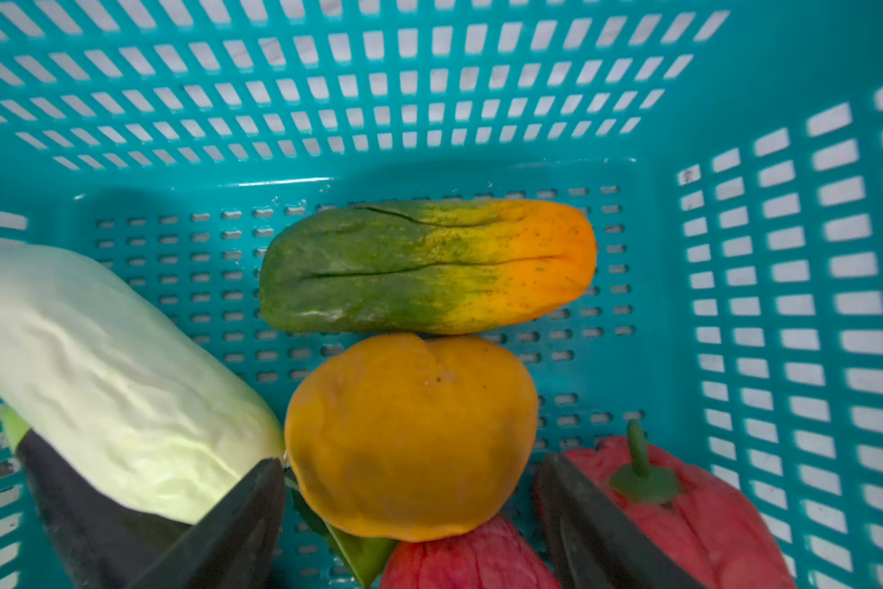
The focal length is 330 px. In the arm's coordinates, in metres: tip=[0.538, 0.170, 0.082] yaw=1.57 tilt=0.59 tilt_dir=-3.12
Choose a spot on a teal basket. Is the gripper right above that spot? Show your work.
Teal basket: pixel (151, 129)
Where the gripper would land: (405, 474)
Gap right in the image ≈ -0.097 m
Gap up in the image ≈ 0.110 m
Image right, in the arm's axes = (cos(yaw), sin(yaw)) = (cos(1.57), sin(1.57)) = (0.001, 1.000)
Image up, in the arm's axes = (-sin(yaw), cos(yaw)) = (-1.000, 0.001)
Move = gap right × image right + gap up × image up = -0.097 × (0.001, 1.000) + 0.110 × (-1.000, 0.001) = (-0.110, -0.097) m
New position = tip + move = (0.538, 0.170) + (-0.110, -0.097) = (0.428, 0.073) m
Length of the move = √((-0.110)² + (-0.097)²) = 0.147 m
Lined up (within 0.02 m)? 0.147 ≥ 0.02, so no
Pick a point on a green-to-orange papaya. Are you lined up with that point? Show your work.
Green-to-orange papaya: pixel (449, 266)
Where the gripper would land: (405, 474)
Gap right in the image ≈ 0.015 m
Gap up in the image ≈ 0.058 m
Image right, in the arm's axes = (cos(yaw), sin(yaw)) = (cos(1.57), sin(1.57)) = (0.001, 1.000)
Image up, in the arm's axes = (-sin(yaw), cos(yaw)) = (-1.000, 0.001)
Move = gap right × image right + gap up × image up = 0.015 × (0.001, 1.000) + 0.058 × (-1.000, 0.001) = (-0.058, 0.015) m
New position = tip + move = (0.538, 0.170) + (-0.058, 0.015) = (0.480, 0.185) m
Length of the move = √((-0.058)² + 0.015²) = 0.060 m
Lined up (within 0.02 m)? 0.060 ≥ 0.02, so no
